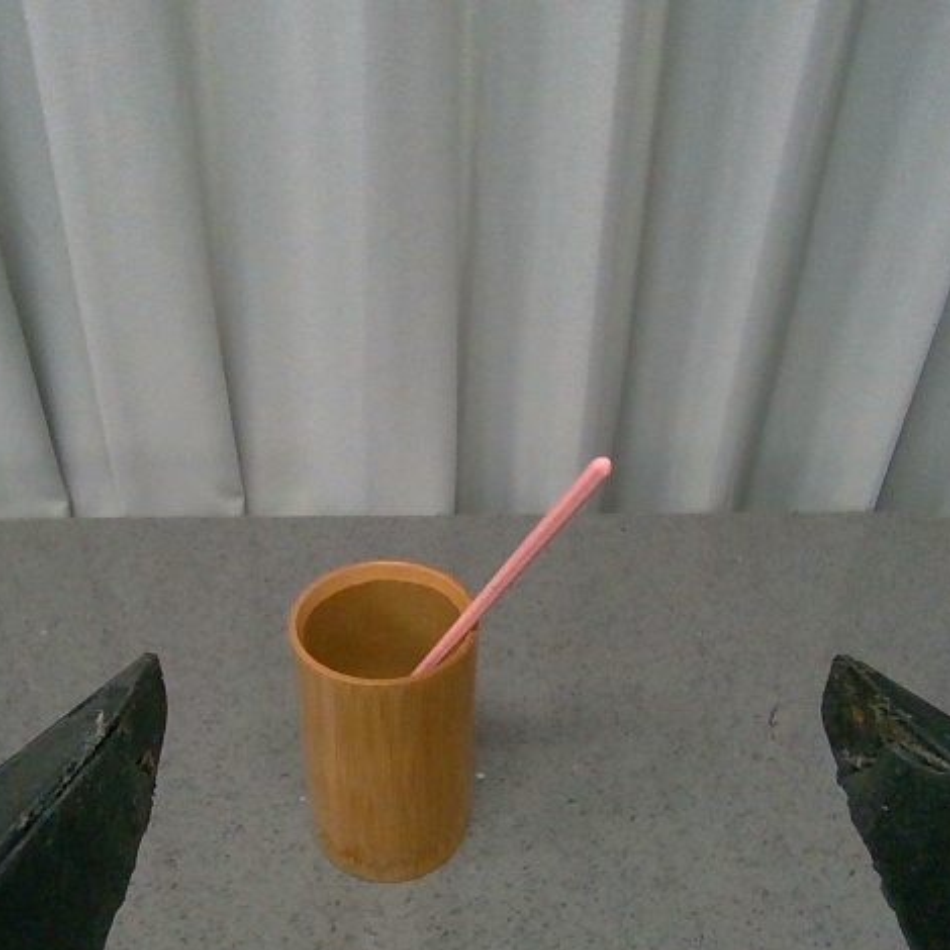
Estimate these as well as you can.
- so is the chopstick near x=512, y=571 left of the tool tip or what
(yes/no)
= no
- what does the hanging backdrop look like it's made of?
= some kind of fabric
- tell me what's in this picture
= a brown wooden-looking cup with a pink stick in it stands on a speckled grey surface in front of a pale grey curtain, with two dark gripper fingers at the sides.
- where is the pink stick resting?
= the pink stick is in the brown cup, leaning against its rim.
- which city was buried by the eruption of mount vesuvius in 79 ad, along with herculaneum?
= it was pompeii.
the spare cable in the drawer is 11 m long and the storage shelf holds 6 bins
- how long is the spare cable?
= 11 m
